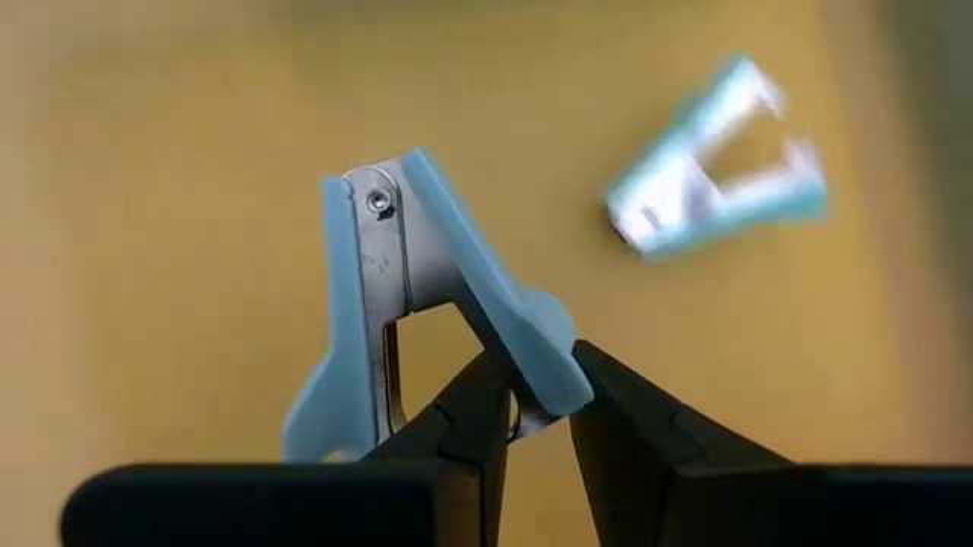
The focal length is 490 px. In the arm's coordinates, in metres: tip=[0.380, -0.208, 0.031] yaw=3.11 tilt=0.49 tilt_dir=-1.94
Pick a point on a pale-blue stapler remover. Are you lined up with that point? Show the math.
Pale-blue stapler remover: at (411, 289)
Going straight down, the gripper lands at: (532, 357)
Gap right in the picture ≈ -0.027 m
Gap up in the picture ≈ 0.013 m
Picture right, in the arm's axes = (cos(yaw), sin(yaw)) = (cos(3.11), sin(3.11)) = (-1.000, 0.032)
Picture up, in the arm's axes = (-sin(yaw), cos(yaw)) = (-0.032, -1.000)
Move = gap right × picture right + gap up × picture up = -0.027 × (-1.000, 0.032) + 0.013 × (-0.032, -1.000) = (0.027, -0.014) m
New position = tip + move = (0.380, -0.208) + (0.027, -0.014) = (0.407, -0.222) m
Length of the move = √(0.027² + (-0.014)²) = 0.030 m
Lined up (within 0.02 m)? 0.030 ≥ 0.02, so no
